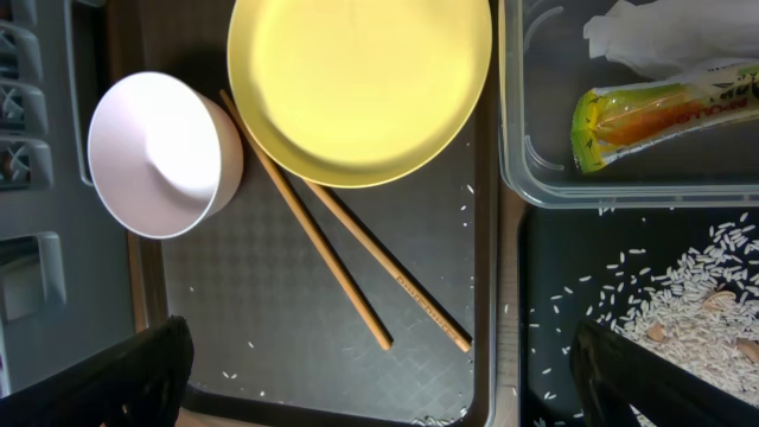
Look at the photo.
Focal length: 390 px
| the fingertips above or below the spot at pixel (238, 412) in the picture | above |
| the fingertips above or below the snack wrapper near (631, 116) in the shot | below |
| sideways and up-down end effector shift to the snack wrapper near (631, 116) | 145 mm right, then 30 mm up |
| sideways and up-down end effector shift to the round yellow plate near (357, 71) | 15 mm left, then 48 mm up |
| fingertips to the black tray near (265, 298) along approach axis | 190 mm |
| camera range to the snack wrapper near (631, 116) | 218 mm |
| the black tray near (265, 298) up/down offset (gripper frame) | 128 mm down |
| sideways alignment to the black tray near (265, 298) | 94 mm left |
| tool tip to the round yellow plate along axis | 221 mm |
